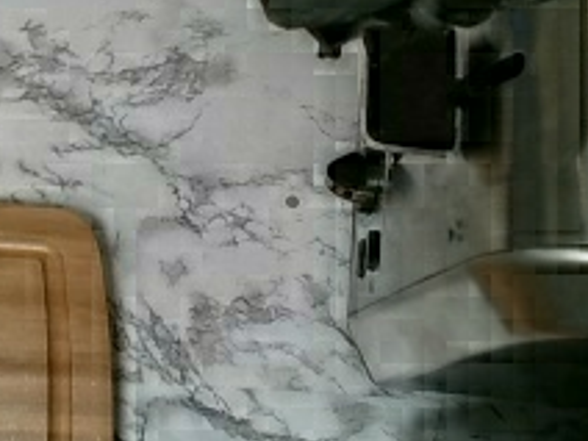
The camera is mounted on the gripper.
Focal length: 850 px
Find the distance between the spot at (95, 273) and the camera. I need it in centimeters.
About 36.3 cm
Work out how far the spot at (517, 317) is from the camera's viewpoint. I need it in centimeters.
About 24.6 cm
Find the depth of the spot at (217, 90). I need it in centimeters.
About 41.1 cm
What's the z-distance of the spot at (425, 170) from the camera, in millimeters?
About 290 mm
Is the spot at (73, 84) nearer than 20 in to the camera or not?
Yes
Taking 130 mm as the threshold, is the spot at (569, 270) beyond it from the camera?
Yes
